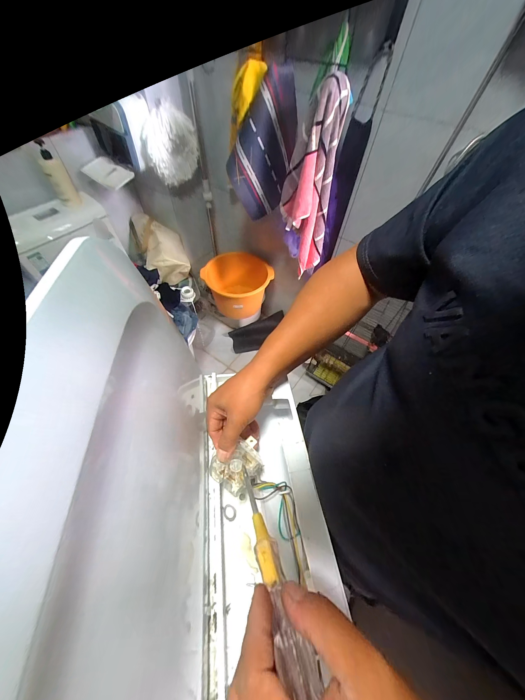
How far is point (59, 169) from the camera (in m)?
0.757
